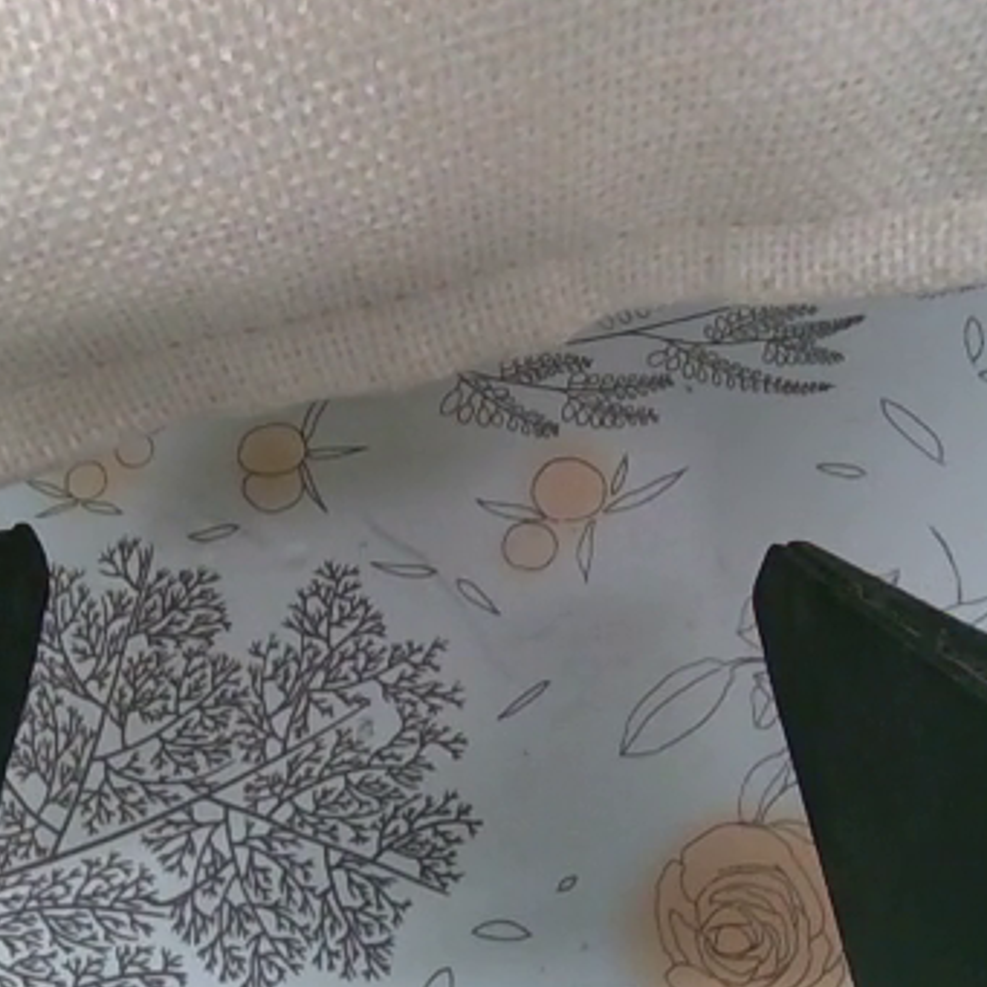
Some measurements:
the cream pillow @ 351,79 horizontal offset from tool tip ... Left by 0.3 cm.
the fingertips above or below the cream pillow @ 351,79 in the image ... Below.
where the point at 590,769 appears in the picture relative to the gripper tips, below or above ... Below.
